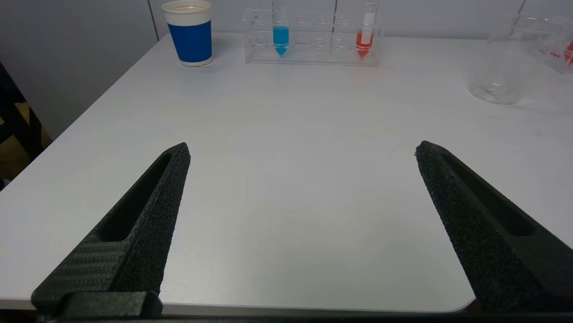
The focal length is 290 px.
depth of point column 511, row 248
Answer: ~7.0 centimeters
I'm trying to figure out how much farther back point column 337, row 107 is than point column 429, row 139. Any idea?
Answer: ~5.5 centimeters
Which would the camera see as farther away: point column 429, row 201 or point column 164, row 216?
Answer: point column 429, row 201
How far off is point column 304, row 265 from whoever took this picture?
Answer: ~23.1 centimeters
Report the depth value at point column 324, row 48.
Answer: ~52.4 centimeters
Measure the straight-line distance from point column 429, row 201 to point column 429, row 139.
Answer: ~10.5 centimeters
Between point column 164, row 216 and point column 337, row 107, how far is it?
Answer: ~35.0 centimeters
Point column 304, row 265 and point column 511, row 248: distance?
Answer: ~17.7 centimeters
